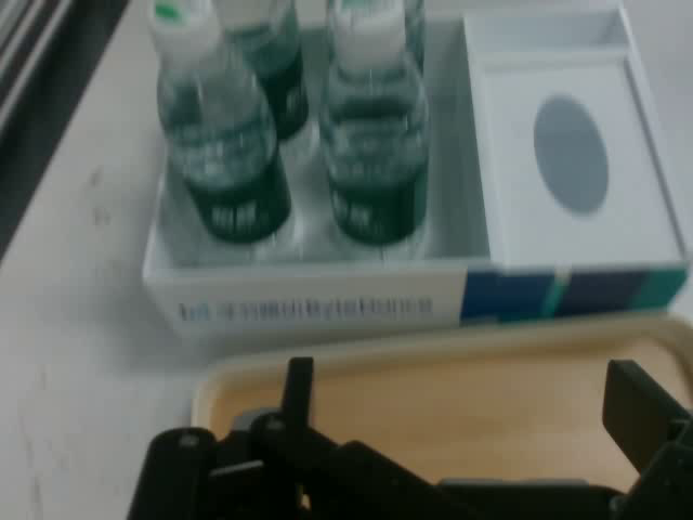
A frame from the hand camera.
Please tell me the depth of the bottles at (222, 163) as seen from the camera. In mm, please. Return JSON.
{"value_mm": 349}

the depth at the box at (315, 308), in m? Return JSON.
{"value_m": 0.390}

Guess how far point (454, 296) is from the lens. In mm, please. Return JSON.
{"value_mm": 379}

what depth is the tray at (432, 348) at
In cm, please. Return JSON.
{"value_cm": 39.8}

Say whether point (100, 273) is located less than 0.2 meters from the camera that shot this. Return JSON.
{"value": false}

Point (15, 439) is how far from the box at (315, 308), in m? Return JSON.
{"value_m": 0.199}

